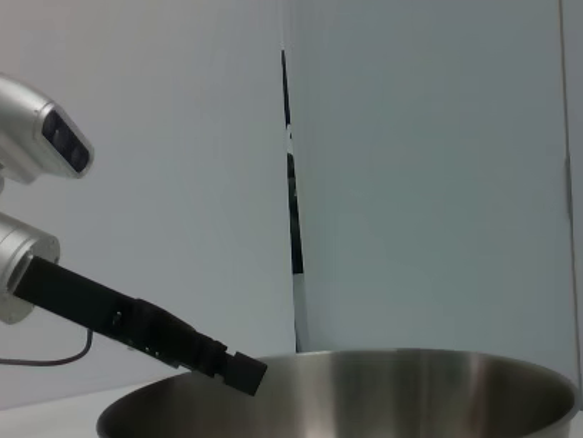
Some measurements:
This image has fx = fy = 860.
camera range gap pixel (389, 252) over pixel (182, 408) - 41.4 cm
farthest of the pale paneled wall located at (426, 108) and pixel (9, 228) - the pale paneled wall located at (426, 108)
pixel (347, 372) camera depth - 52.1 cm
depth reading for pixel (140, 57) - 89.4 cm
depth diff pixel (63, 193) - pixel (565, 370) - 13.9 cm
d(the pale paneled wall located at (426, 108), pixel (182, 408)) - 44.1 cm
